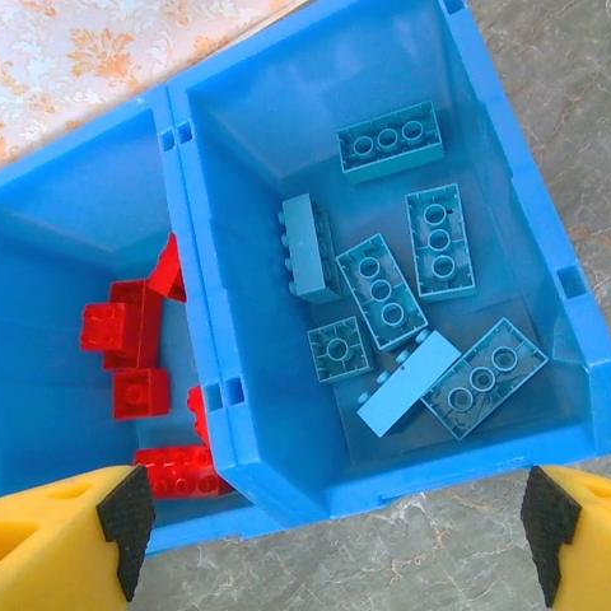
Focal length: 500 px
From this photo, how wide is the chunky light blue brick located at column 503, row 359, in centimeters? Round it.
I'd estimate 3 centimeters.
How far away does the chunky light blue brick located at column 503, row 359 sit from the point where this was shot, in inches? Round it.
Roughly 10 inches from the viewpoint.
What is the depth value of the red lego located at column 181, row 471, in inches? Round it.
Looks like 12 inches.
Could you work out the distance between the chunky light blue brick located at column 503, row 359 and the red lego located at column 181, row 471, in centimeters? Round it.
~21 centimeters
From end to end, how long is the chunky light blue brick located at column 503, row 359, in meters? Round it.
About 0.06 meters.
